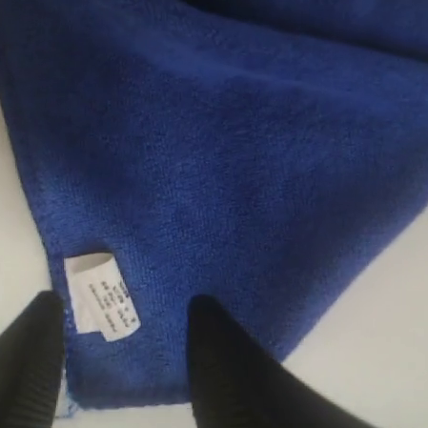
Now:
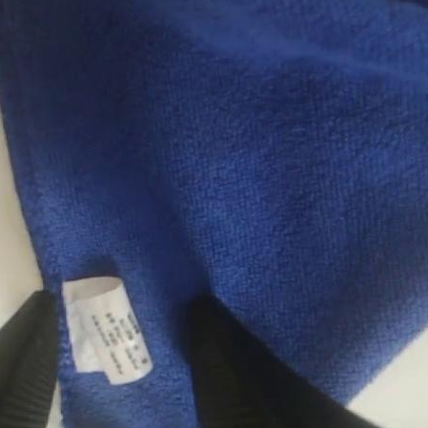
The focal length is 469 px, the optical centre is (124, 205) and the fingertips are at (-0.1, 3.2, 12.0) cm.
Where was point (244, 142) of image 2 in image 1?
[202, 143]
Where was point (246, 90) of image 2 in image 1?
[200, 102]
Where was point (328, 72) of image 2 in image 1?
[259, 87]
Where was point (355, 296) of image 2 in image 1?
[294, 261]
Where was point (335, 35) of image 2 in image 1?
[254, 63]
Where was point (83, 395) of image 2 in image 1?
[83, 352]
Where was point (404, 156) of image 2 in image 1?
[323, 148]
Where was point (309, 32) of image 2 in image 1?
[236, 61]
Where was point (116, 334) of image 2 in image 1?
[110, 298]
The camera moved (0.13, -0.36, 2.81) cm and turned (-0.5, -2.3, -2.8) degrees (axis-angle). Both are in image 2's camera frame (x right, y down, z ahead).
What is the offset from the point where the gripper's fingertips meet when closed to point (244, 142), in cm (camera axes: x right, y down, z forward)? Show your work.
Same point in image 1: (202, 143)
Lens distortion: small
With the camera's turn undone = (202, 143) rotated by (0.5, 2.3, 2.8) degrees = (225, 143)
Shift in x = 225 - 244 = -19 px
Pixels from centre = 225 - 124 = 101 px
Depth = (focal length × move right - pixels from centre × move ahead) / shift = (469 × 0.13 - 101 × 2.81) / (-19) = (60.97 - 283.81) / (-19) = -222.84 / (-19) = 11.7 cm
Right of the camera = (x - centre x) × depth / focal length = (244 - 124) × 11.7 / 469 = 3.0 cm
Down from the camera = (y - centre y) × depth / focal length = (142 - 205) × 11.7 / 469 = -1.6 cm
Offset = (right, down, depth) - fingertips = (3.0, -1.6, 11.7) - (-0.1, 3.2, 12.0) = (3.1, -4.8, -0.3) cm
Is that point where the fingertips would close? no
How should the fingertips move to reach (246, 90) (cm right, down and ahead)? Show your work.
Same point in image 1: (200, 102)
Lens distortion: small
With the camera's turn undone = (200, 102) rotated by (0.5, 2.3, 2.8) degrees = (225, 101)
Shift in x = 225 - 246 = -21 px
Pixels from centre = 225 - 124 = 101 px
Depth = (focal length × move right - pixels from centre × move ahead) / shift = (469 × 0.13 - 101 × 2.81) / (-21) = (60.97 - 283.81) / (-21) = -222.84 / (-21) = 10.6 cm
Right of the camera = (x - centre x) × depth / focal length = (246 - 124) × 10.6 / 469 = 2.8 cm
Down from the camera = (y - centre y) × depth / focal length = (90 - 205) × 10.6 / 469 = -2.6 cm
Offset = (right, down, depth) - fingertips = (2.8, -2.6, 10.6) - (-0.1, 3.2, 12.0) = (2.9, -5.8, -1.4) cm
Is that point where the fingertips would close? no
